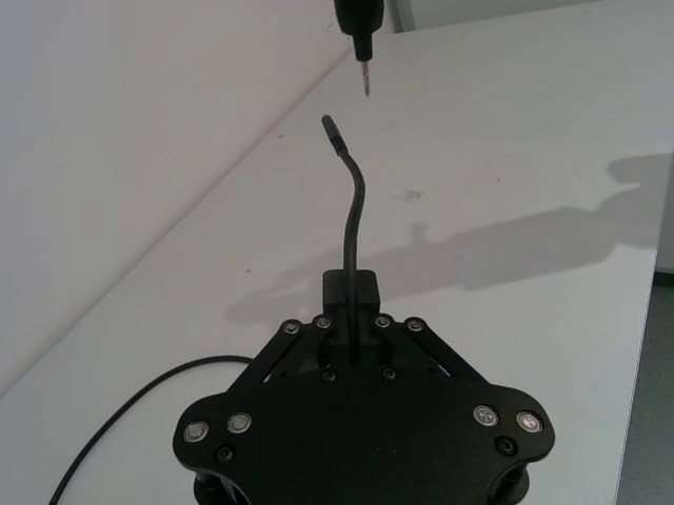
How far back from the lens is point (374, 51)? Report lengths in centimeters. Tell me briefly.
Approximately 73.0cm.

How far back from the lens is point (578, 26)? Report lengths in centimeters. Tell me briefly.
Approximately 54.9cm.

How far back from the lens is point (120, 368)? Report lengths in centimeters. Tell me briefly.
Approximately 38.4cm.

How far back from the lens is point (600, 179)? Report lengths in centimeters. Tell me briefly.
Approximately 35.0cm.

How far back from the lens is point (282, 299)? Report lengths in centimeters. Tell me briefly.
Approximately 37.6cm.

